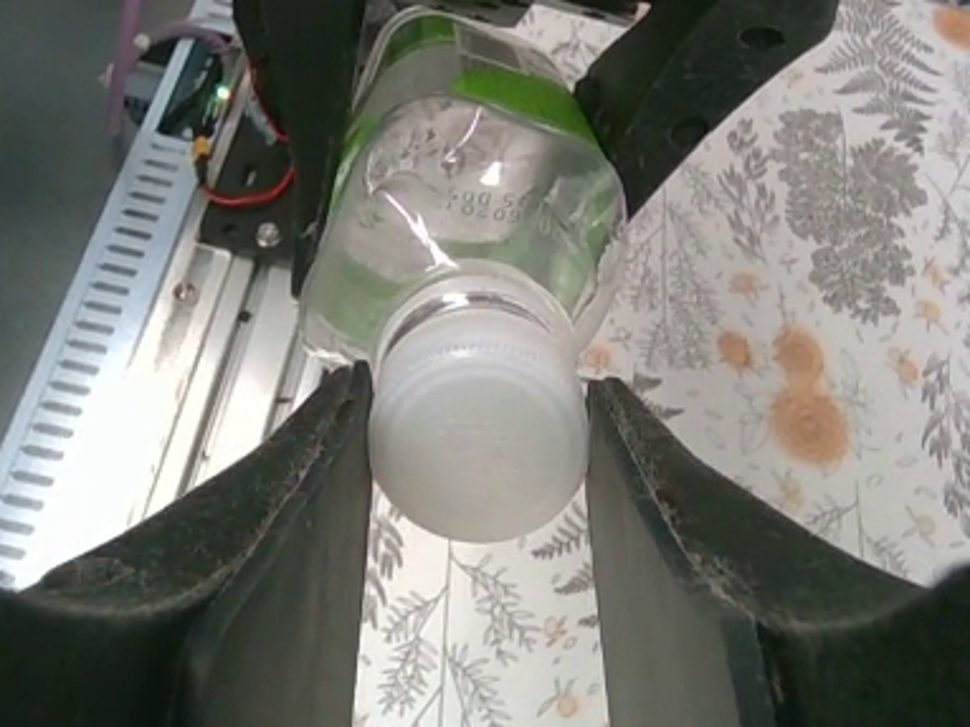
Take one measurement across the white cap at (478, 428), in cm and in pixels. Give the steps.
True span: about 3.6 cm
Endpoints: (478, 307), (478, 540)
Span in pixels = 540 - 307 = 233 px
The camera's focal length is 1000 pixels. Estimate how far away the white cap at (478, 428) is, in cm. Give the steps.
Depth = focal length * true span / span in pixels = 1000 * 3.6 / 233 = 15.5 cm
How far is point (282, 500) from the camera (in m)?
0.094
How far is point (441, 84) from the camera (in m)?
0.197
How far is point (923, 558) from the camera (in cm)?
51.5
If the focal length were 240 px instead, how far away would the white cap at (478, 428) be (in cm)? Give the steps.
Depth = focal length * true span / span in pixels = 240 * 3.6 / 233 = 3.7 cm
